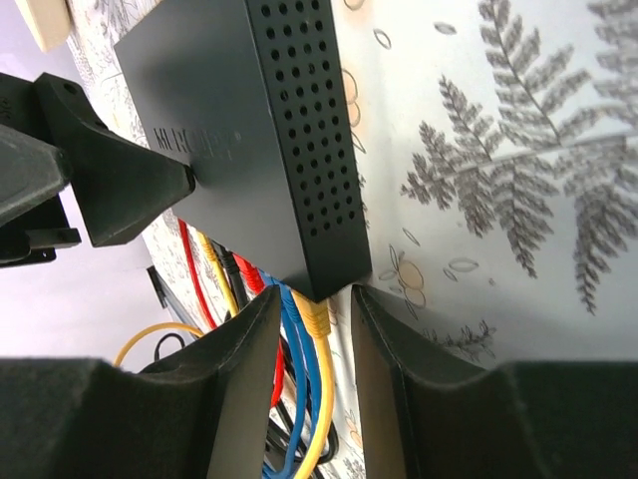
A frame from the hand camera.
Tell me how far into the scene the spot at pixel [543, 55] sits, measured from the camera. Answer in a sentence.

The spot at pixel [543, 55] has a depth from the camera of 6.9 cm.

how far away is the spot at pixel [331, 25] from the camera in this shot
Answer in a sentence.

The spot at pixel [331, 25] has a depth from the camera of 10.5 cm.

Depth check: which is nearer the camera, the yellow plug seen at [317, 321] or the spot at pixel [421, 340]? Answer in a sentence.

Measured from the camera, the closer of the yellow plug seen at [317, 321] and the spot at pixel [421, 340] is the spot at pixel [421, 340].

Taking depth into account, what's the distance between the spot at pixel [421, 340] and the yellow plug seen at [317, 321]? Answer in a sentence.

distance from the spot at pixel [421, 340] to the yellow plug seen at [317, 321] is roughly 6.9 cm

At what distance from the camera does the spot at pixel [515, 16] appear? Answer in a sentence.

The camera sees the spot at pixel [515, 16] at a depth of 7.0 cm.

Compute the depth of the spot at pixel [57, 331] in camera coordinates. Answer in a sentence.

The estimated depth of the spot at pixel [57, 331] from the camera is 64.9 cm.

Length of the straight line joining the spot at pixel [57, 331] and the spot at pixel [477, 56]? Answer in a sentence.

Measured in 3D, the distance from the spot at pixel [57, 331] to the spot at pixel [477, 56] is 76.2 cm.

